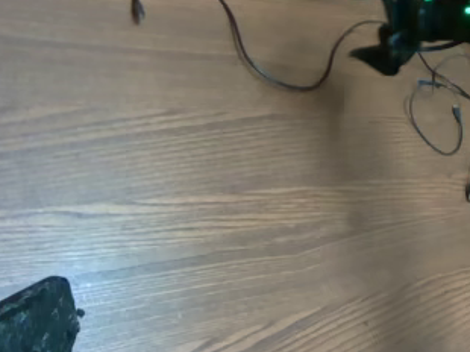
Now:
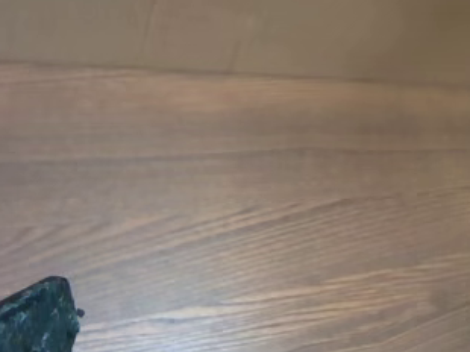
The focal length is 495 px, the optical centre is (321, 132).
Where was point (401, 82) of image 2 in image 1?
[344, 5]
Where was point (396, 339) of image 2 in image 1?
[310, 252]
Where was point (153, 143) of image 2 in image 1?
[72, 28]
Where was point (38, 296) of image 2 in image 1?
on the gripper
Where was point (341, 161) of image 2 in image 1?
[275, 75]
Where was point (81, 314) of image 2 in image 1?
out of view
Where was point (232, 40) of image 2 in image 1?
out of view
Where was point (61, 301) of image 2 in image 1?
on the gripper
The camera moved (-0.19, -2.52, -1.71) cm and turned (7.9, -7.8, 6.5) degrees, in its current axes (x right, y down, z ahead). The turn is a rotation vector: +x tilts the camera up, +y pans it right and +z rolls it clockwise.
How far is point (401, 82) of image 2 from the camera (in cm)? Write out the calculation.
Match in image 1: (344, 5)
Lens distortion: small
Corrected for the turn = (344, 5) rotated by (-7.9, 7.8, -6.5) degrees = (400, 69)
Disparity in y = 69 - 82 = -13 px
Pixels from centre = 69 - 132 = -63 px
Depth = (focal length · move down - pixels from centre · move ahead) / disparity = (495 · (-2.52) - (-63) · (-1.71)) / (-13) = (-1247.4 - 107.73) / (-13) = -1355.13 / (-13) = 104.2 cm
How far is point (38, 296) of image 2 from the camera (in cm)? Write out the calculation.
Match in image 1: it moves with the camera, so can't triangulate
Estimated depth ≈ 8.3 cm
